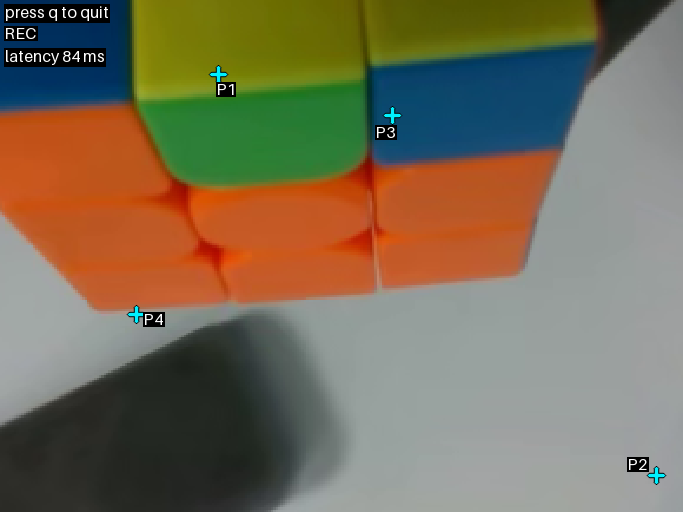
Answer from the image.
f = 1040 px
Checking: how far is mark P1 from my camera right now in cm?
8.0

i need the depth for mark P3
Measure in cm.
8.6

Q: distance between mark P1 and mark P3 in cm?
1.5

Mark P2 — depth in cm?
29.6

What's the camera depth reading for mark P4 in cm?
32.0

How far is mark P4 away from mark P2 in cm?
15.9

